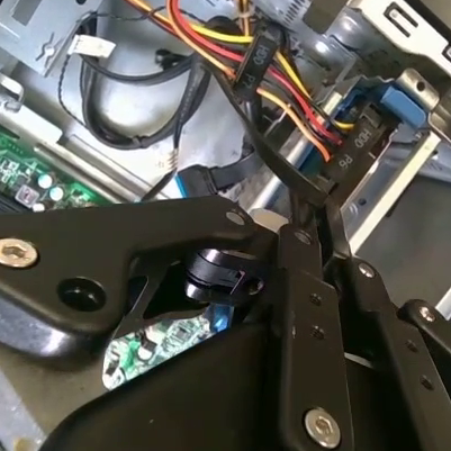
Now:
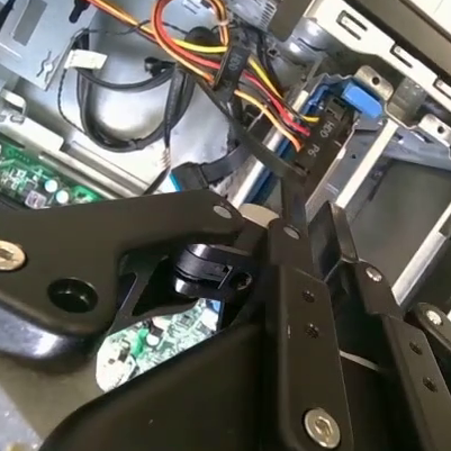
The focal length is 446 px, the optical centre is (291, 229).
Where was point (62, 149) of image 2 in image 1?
[60, 142]
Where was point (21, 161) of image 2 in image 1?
[14, 152]
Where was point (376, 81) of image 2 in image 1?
[421, 87]
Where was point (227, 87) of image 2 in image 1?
[250, 83]
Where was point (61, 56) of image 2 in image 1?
[64, 40]
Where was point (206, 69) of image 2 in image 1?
[227, 61]
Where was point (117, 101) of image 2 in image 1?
[123, 94]
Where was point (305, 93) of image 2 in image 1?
[338, 96]
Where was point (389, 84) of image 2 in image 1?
[435, 92]
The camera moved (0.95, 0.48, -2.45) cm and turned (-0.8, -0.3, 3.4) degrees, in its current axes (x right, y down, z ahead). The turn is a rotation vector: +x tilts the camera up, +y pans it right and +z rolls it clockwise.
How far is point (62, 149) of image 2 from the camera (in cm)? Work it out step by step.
Match in image 1: (60, 142)
Lens distortion: small
With the camera's turn undone = (60, 142) rotated by (0.8, 0.3, -3.4) degrees = (57, 150)
Parallax in x = 57 − 62 = -5 px, too small to triangulate
Depth by eye ≈ 31.7 cm
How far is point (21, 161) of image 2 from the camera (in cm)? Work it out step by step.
Match in image 1: (14, 152)
Lens distortion: small
With the camera's turn undone = (14, 152) rotated by (0.8, 0.3, -3.4) degrees = (12, 162)
Parallax in x = 12 − 21 = -9 px, too small to triangulate
Depth by eye ≈ 30.3 cm
